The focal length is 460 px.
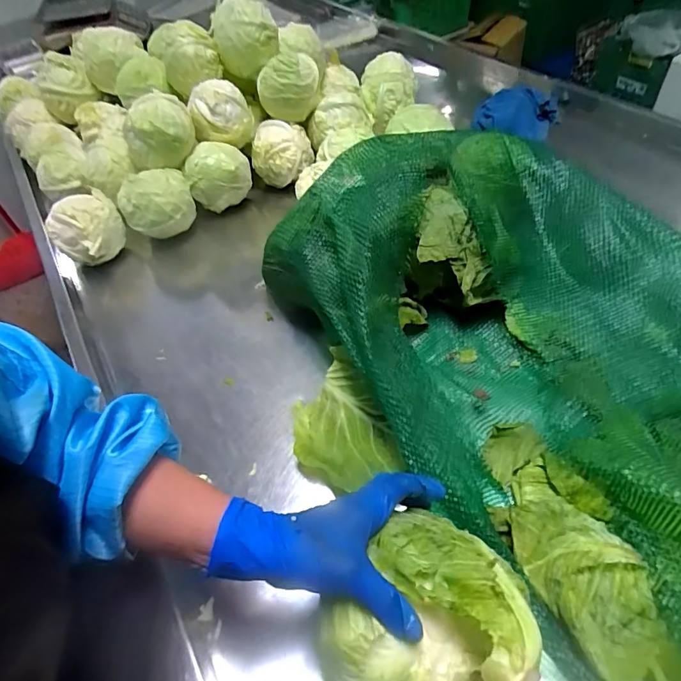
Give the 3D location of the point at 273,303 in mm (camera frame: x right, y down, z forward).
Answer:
(-106, -59, 723)

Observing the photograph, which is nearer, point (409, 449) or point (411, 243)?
point (409, 449)

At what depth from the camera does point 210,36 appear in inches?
41.55

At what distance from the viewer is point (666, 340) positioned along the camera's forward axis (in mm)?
561

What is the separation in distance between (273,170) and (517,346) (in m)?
0.616

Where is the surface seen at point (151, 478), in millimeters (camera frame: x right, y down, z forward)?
(-143, 104, 348)

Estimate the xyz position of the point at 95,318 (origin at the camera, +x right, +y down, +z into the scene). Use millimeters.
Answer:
(-433, -39, 814)

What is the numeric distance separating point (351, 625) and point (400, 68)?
1.183 metres

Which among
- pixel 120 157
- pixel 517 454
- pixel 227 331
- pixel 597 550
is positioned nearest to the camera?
pixel 597 550

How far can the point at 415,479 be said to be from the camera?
372 mm

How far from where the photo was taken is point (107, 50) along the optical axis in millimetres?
1242

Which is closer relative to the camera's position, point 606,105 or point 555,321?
point 555,321

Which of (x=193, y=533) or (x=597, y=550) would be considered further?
(x=597, y=550)

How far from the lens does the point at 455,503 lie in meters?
0.432

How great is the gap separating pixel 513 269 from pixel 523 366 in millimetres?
184

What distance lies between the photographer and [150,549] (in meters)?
0.341

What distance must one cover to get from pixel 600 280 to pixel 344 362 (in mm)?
362

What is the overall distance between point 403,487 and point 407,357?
0.642 ft

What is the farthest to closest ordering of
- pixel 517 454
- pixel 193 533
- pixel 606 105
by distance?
pixel 606 105, pixel 517 454, pixel 193 533

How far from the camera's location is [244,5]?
40.98 inches

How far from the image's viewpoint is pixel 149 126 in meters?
0.857

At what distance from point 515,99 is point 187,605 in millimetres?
1135

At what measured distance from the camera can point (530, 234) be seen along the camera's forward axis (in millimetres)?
726
